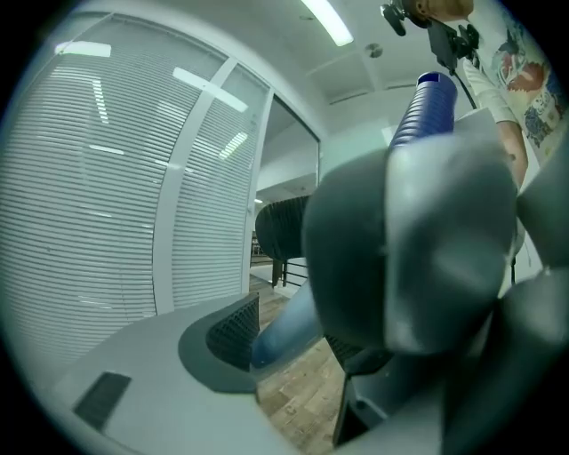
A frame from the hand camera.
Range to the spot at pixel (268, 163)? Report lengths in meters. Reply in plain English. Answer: 3.40 m from the camera.
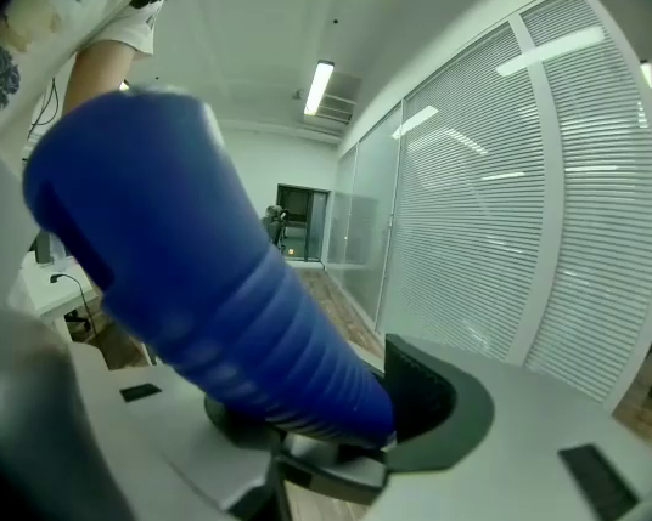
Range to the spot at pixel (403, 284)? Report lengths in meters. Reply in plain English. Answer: 1.57 m from the camera.
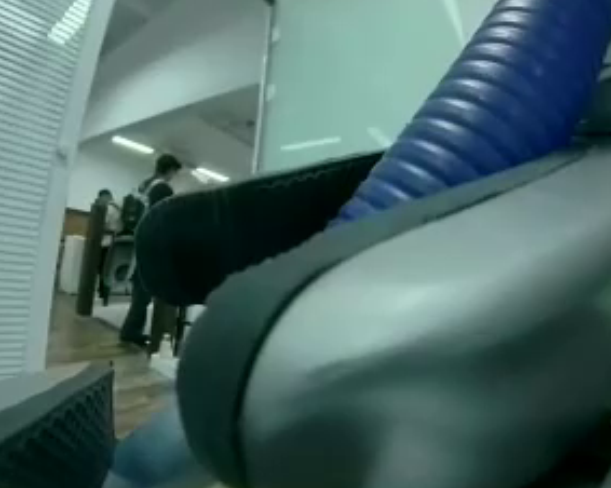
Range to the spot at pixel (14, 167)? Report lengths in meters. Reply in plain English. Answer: 0.60 m from the camera.
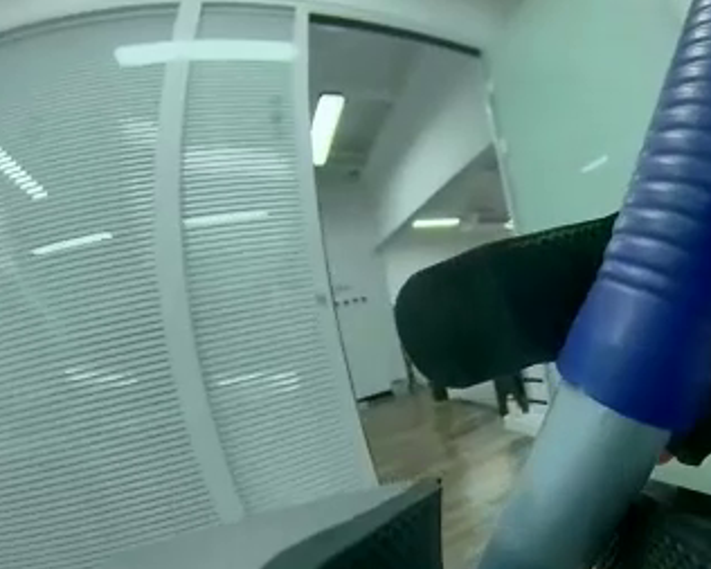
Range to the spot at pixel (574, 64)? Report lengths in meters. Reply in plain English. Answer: 1.09 m from the camera.
